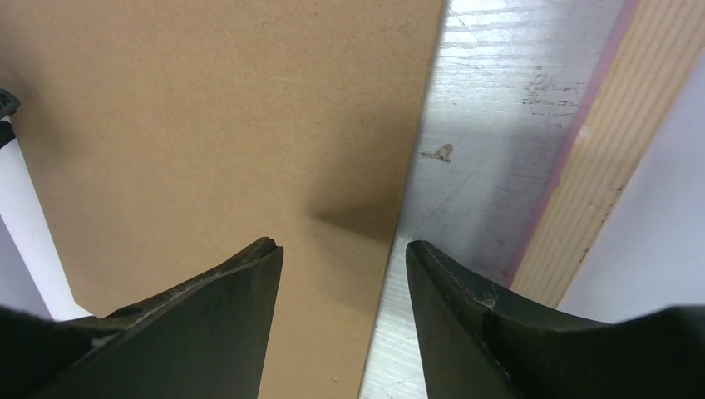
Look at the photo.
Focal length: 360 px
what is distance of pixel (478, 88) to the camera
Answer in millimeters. 113 millimeters
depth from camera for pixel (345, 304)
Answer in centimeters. 18.2 centimeters
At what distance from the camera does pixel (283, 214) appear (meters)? 0.175 meters
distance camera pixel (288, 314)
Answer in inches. 8.2 inches
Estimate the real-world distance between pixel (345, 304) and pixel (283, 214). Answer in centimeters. 5.5 centimeters
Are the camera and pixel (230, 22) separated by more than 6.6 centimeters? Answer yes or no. yes
